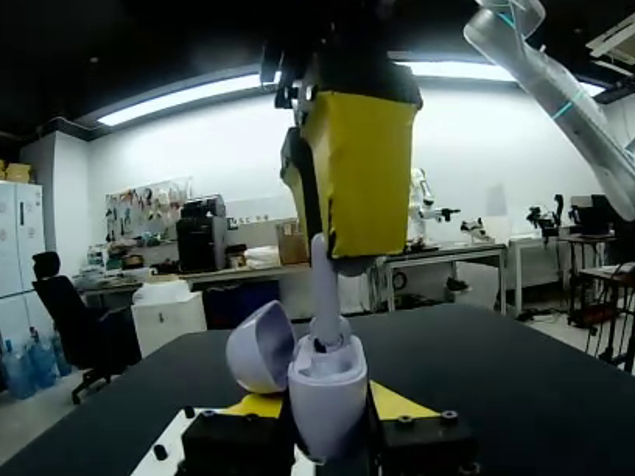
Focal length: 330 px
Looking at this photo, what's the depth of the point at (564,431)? About 18.6 centimetres.
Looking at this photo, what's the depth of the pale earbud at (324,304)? About 8.9 centimetres.
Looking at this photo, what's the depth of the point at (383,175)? About 7.5 centimetres.
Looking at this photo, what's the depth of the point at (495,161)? About 304.1 centimetres.
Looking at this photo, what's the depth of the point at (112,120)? About 283.8 centimetres.
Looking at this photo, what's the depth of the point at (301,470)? About 21.1 centimetres.
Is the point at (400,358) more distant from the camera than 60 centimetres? No.
